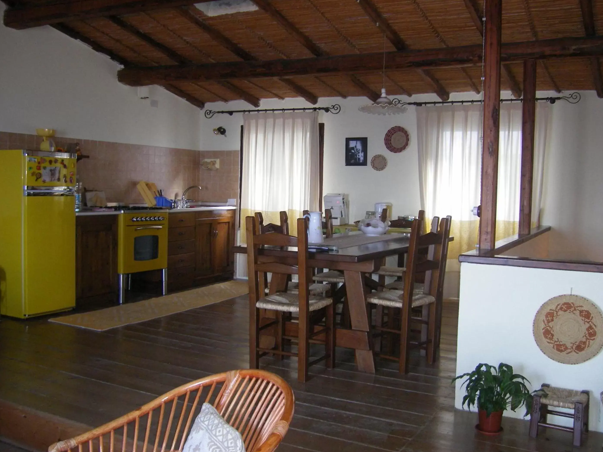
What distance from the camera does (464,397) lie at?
9.76ft

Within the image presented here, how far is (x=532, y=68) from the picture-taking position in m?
5.03

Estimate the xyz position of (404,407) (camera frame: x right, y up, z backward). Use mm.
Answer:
(570, -1001, -3216)

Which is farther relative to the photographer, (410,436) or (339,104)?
(339,104)

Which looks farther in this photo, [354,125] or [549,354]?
[354,125]

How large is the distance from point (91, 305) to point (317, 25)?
3465mm

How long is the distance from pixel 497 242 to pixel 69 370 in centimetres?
310

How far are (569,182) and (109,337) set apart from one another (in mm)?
4686

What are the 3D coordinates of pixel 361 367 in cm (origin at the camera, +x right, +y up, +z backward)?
(40, -93, -384)

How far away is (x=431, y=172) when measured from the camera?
6480 mm

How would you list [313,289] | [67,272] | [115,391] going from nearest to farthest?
[115,391]
[313,289]
[67,272]

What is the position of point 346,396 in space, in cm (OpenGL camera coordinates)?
(26, -99, -337)

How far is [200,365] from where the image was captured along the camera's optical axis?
12.7 feet

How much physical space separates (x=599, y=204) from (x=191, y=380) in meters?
4.47

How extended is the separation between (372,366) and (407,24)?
2989 millimetres

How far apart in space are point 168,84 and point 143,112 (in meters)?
0.52

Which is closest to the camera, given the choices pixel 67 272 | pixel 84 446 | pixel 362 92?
pixel 84 446

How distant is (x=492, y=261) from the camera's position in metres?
3.08

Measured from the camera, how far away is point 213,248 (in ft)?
23.8

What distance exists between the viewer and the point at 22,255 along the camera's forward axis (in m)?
4.99

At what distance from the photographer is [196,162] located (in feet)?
26.2

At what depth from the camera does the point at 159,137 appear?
24.0ft

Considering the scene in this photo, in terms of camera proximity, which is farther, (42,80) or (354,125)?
(354,125)
